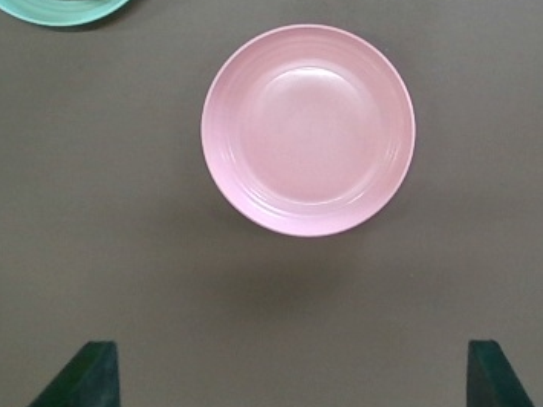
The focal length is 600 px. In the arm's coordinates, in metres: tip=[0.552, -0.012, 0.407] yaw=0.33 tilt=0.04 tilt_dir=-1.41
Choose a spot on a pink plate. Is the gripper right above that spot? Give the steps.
Pink plate: pixel (308, 123)
Where the gripper would land: (324, 142)
Gap right in the image ≈ -0.016 m
Gap up in the image ≈ 0.019 m
Image right, in the arm's axes = (cos(yaw), sin(yaw)) = (cos(0.33), sin(0.33)) = (0.946, 0.324)
Image up, in the arm's axes = (-sin(yaw), cos(yaw)) = (-0.324, 0.946)
Move = gap right · image right + gap up · image up = -0.016 · (0.946, 0.324) + 0.019 · (-0.324, 0.946) = (-0.021, 0.013) m
Target = tip + move = (0.552, -0.012) + (-0.021, 0.013) = (0.531, 0.001) m
Distance to move = √((-0.021)² + 0.013²) = 0.025 m
Lined up (within 0.02 m)? 0.025 ≥ 0.02, so no
